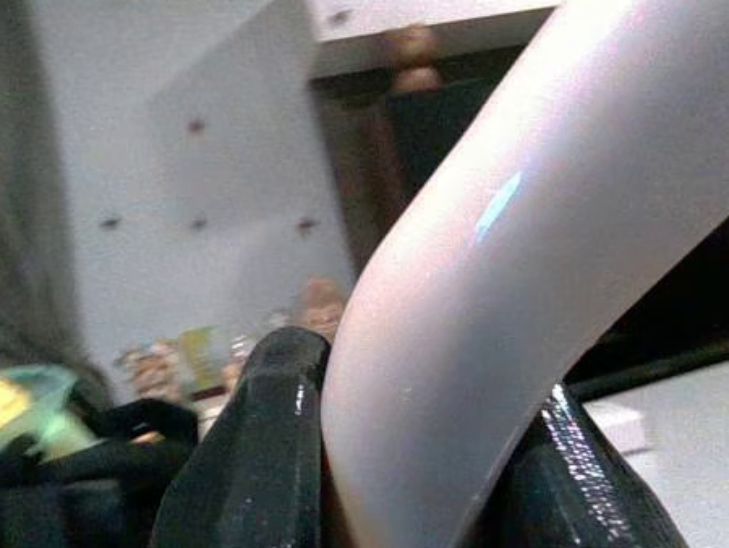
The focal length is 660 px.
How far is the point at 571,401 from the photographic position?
6.9cm

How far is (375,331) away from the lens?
0.06m

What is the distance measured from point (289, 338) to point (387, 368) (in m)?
0.02

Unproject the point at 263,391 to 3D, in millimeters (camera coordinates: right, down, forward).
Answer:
(-11, 13, 68)

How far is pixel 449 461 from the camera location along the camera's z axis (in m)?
0.06

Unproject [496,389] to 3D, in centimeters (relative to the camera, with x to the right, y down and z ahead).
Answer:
(1.2, 1.1, 6.0)

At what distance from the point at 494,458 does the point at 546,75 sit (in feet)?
0.12

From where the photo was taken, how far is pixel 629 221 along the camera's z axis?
0.06 m

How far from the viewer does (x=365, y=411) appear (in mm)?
63

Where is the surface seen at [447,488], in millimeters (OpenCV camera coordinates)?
(8, 21, 61)

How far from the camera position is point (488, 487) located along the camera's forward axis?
0.204 feet

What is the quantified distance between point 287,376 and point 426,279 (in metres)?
0.02

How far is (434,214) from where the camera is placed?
0.209 ft

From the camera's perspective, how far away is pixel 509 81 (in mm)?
65

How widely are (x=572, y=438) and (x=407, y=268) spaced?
0.077 ft

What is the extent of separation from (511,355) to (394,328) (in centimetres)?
1.1

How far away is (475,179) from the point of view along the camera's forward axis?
0.204ft
